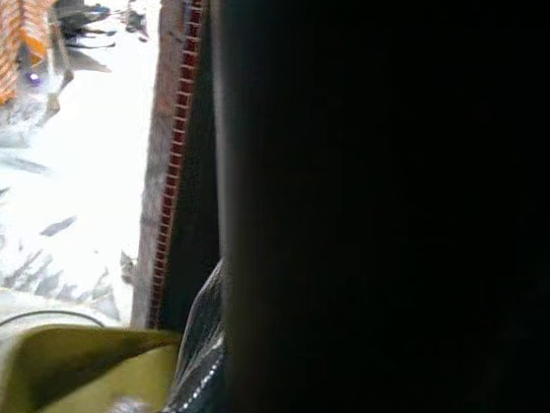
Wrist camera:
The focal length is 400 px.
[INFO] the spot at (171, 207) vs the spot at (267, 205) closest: The spot at (267, 205).
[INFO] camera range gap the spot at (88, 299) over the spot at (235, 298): 101.6 centimeters.
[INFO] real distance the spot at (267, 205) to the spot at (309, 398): 3.3 centimeters.
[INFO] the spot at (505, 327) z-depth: 6.0 centimeters.
